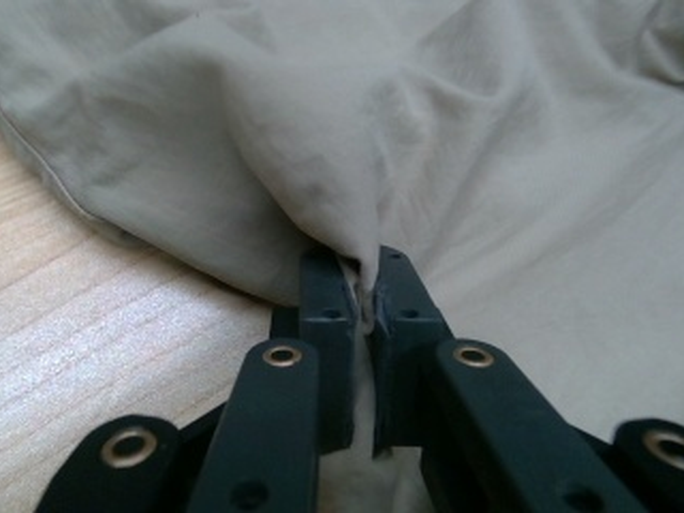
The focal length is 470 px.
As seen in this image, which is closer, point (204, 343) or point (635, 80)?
point (204, 343)

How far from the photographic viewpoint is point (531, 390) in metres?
0.07

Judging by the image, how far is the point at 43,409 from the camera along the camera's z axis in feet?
0.30

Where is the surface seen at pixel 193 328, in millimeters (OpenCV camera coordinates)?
(-35, 17, 107)

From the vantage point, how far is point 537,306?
0.363 ft

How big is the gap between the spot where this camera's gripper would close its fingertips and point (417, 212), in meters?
0.02

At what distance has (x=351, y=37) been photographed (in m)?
0.14

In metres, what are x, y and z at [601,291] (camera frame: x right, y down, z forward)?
(0.063, 0.009, 0.119)

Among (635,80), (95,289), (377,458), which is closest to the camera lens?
(377,458)

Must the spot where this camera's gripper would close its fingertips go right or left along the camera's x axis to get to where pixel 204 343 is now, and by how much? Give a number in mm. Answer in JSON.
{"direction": "left", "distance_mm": 33}

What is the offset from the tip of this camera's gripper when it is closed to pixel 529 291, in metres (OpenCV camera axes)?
(0.043, 0.006, 0.001)

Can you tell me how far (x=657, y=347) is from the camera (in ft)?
0.36

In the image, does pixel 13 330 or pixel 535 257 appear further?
pixel 535 257

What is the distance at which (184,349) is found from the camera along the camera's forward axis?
0.10 m

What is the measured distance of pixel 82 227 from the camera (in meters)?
0.11

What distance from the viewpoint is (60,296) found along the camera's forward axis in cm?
10.3

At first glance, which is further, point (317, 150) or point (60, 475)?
point (317, 150)

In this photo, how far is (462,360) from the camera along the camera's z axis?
70mm

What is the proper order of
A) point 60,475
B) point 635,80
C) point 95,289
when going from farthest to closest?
point 635,80 → point 95,289 → point 60,475

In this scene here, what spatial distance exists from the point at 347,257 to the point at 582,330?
0.06 m

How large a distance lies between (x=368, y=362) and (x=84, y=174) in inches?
2.77

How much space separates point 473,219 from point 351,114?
45mm

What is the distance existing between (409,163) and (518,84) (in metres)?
0.06

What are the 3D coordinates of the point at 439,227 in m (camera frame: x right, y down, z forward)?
(0.023, -0.007, 0.115)

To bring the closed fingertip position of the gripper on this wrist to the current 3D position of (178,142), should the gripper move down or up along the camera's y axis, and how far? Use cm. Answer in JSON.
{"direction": "up", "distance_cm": 2.6}

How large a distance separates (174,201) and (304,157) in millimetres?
29

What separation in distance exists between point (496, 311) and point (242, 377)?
0.06 metres
